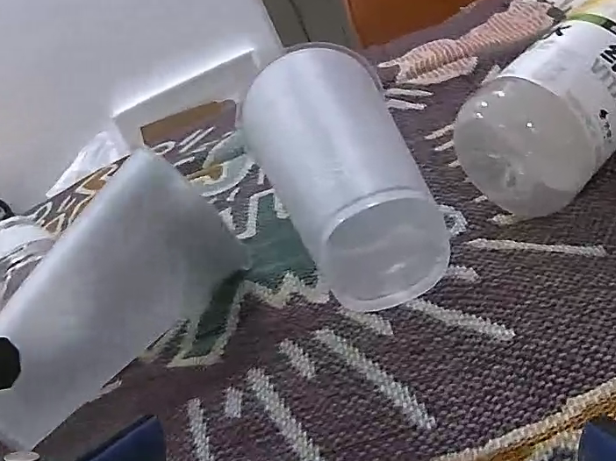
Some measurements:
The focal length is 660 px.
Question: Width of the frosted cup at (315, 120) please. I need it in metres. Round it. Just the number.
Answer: 0.06

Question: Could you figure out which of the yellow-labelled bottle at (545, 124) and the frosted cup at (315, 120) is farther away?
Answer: frosted cup

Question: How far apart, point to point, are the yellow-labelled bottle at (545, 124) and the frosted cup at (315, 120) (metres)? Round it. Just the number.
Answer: 0.10

